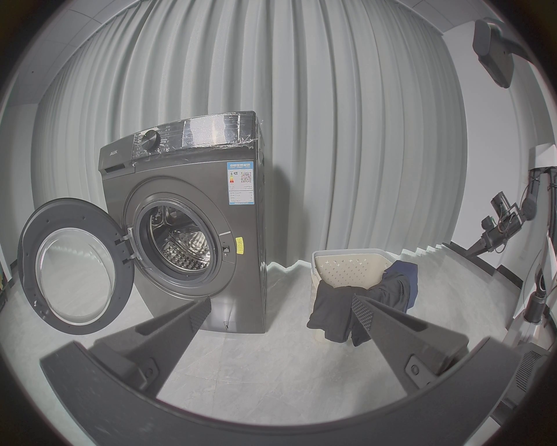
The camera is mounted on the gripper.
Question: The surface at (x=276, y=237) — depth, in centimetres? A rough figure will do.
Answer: 105 centimetres.

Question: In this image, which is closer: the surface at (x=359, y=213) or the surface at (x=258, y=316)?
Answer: The surface at (x=258, y=316).

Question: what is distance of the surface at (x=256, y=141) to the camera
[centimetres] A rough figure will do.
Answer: 35 centimetres.

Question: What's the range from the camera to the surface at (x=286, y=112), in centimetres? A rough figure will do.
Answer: 76 centimetres.

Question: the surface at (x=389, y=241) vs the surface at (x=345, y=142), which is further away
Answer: The surface at (x=389, y=241).

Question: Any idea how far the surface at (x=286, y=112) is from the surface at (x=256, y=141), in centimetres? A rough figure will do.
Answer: 62 centimetres.

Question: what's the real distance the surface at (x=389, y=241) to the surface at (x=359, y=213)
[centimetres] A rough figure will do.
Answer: 48 centimetres.

